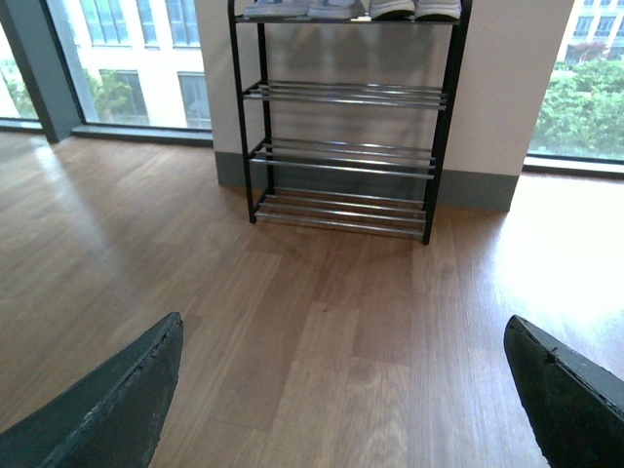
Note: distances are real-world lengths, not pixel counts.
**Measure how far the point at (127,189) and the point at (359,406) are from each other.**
roughly 1031 mm

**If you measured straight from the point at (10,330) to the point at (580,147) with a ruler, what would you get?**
roughly 1747 mm

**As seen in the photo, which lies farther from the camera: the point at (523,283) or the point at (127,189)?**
the point at (127,189)

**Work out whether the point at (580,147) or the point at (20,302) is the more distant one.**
the point at (580,147)

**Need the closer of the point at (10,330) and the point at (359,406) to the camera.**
the point at (359,406)

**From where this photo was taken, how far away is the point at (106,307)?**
roughly 821 mm

